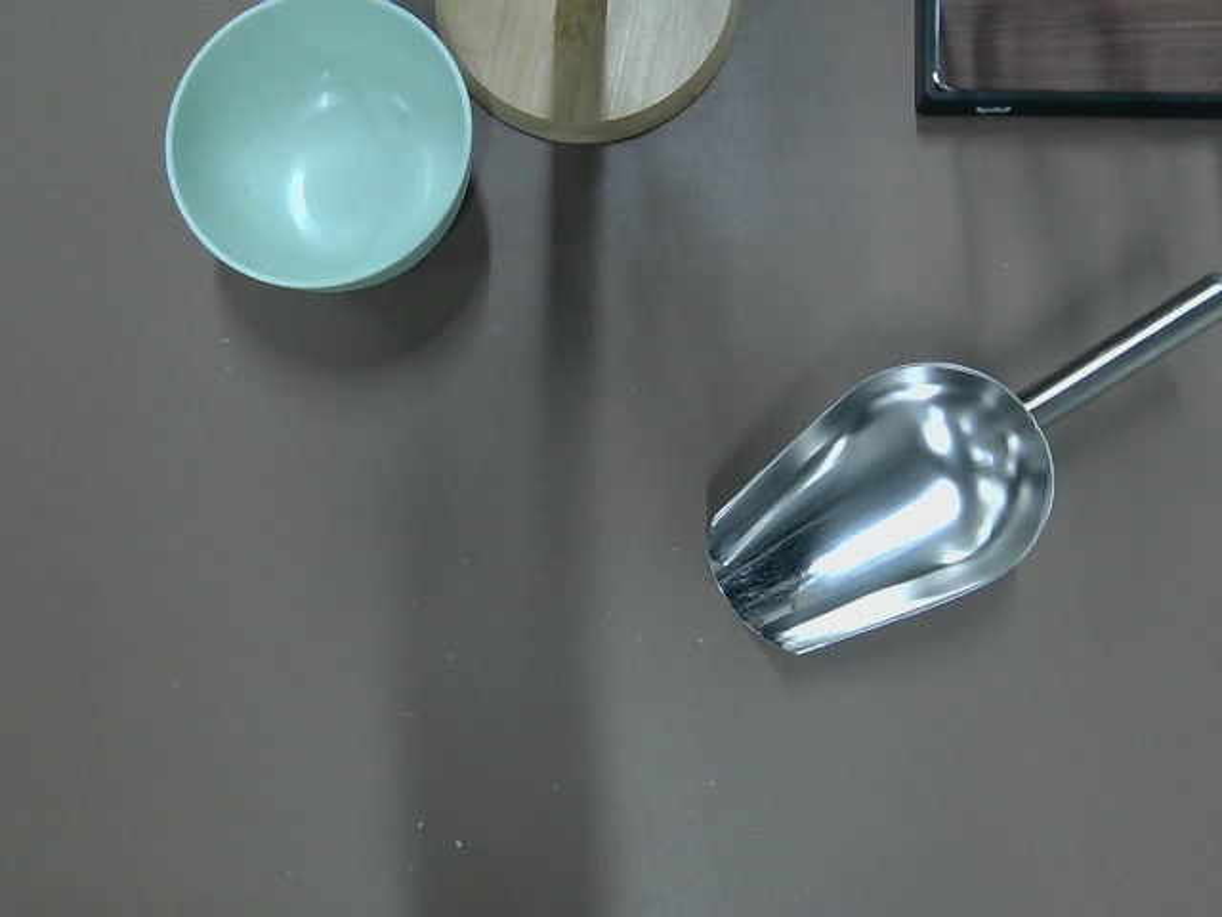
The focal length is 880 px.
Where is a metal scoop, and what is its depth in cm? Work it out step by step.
Location: (913, 491)
Edges: (943, 364), (1020, 558)
Apparent span = sqrt((1020 - 943)^2 + (558 - 364)^2) = 209 px
Actual span: about 8.7 cm
Depth = focal length * actual span / apparent span = 880 * 8.7 / 209 = 36.6 cm
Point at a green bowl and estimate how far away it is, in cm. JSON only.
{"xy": [319, 125], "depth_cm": 42.8}
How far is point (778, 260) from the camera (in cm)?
42.2
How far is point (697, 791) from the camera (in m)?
0.398
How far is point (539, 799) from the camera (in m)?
0.402
